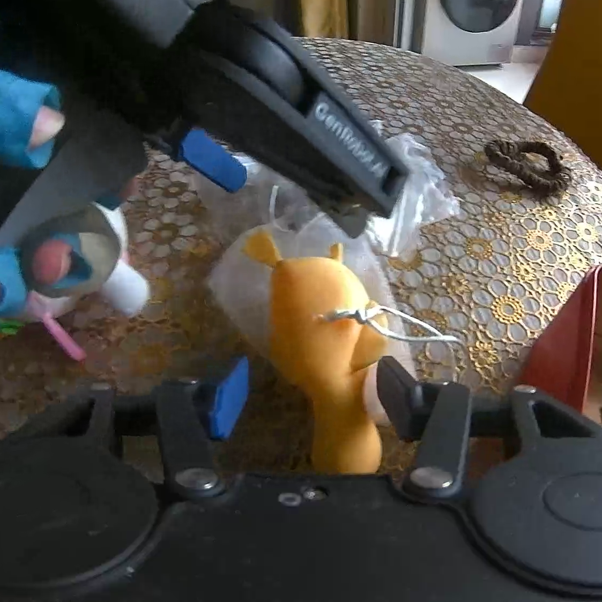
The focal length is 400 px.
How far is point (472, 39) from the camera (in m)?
1.46
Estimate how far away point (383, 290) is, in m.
0.19
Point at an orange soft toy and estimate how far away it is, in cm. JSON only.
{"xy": [322, 356], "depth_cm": 14.9}
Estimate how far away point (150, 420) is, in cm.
9.2
